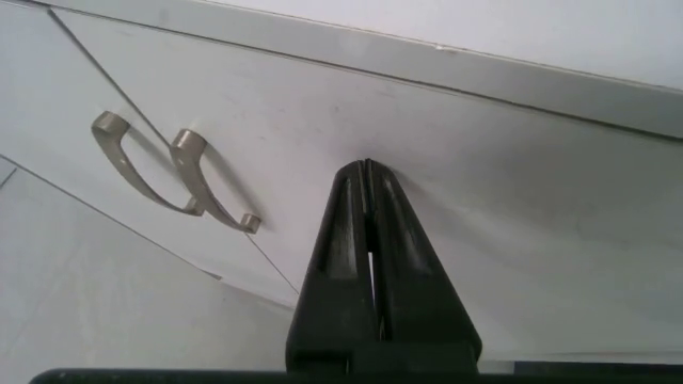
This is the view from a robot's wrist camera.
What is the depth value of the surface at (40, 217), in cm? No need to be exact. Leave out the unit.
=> 104
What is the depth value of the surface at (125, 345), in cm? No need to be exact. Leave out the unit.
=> 89
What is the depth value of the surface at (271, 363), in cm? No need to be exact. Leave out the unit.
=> 84
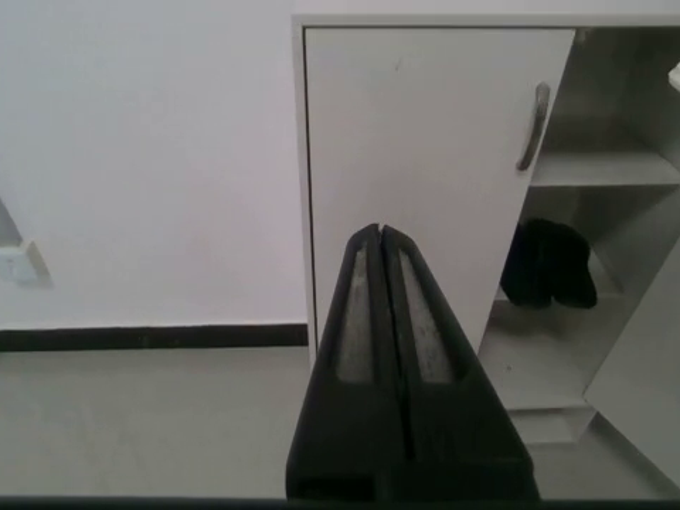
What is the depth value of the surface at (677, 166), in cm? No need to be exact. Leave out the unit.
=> 68
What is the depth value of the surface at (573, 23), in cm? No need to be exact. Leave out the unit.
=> 45
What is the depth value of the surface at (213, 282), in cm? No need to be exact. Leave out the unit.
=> 107
